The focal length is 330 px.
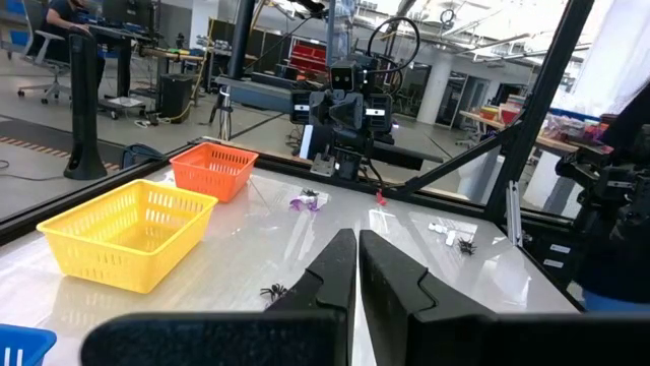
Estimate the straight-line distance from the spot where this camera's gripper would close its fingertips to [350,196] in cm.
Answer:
60.0

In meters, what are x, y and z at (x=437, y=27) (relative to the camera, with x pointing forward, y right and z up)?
(3.576, 1.196, 1.732)

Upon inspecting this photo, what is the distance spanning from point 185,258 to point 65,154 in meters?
3.223

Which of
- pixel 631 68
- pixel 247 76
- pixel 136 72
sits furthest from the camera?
pixel 136 72

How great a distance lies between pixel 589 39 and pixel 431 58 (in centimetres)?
146.0

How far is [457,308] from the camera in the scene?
59 mm

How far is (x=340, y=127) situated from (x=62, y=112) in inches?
171.69

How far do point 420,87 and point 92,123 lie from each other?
321.0 cm

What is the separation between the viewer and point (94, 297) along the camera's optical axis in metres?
0.305

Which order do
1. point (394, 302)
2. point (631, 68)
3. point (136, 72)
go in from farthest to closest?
point (136, 72) → point (631, 68) → point (394, 302)

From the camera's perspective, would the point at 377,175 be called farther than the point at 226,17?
No

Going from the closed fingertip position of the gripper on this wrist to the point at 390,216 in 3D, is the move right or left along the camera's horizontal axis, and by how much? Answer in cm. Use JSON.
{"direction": "right", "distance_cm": 11.3}

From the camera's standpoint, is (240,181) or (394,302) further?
(240,181)

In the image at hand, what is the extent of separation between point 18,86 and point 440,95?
5.119m

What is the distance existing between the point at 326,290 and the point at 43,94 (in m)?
5.482

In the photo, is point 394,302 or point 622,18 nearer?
point 394,302

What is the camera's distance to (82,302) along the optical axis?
29.6 centimetres

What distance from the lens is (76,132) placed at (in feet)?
7.909

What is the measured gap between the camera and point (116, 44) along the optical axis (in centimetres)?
363.7

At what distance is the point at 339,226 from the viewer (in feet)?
1.831

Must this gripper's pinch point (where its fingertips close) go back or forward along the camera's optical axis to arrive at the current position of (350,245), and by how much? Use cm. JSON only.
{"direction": "back", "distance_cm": 1.8}

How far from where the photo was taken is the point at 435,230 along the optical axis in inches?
24.72

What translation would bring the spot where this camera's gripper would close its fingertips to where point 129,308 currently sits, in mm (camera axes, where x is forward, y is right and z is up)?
(192, -194, -94)

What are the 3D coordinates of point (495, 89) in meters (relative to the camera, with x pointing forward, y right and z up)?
(3.726, 1.906, 1.098)

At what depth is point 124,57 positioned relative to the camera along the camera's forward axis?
3.776m

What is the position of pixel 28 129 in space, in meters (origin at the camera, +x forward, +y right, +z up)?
(3.118, -2.863, 0.544)

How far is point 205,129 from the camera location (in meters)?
4.310
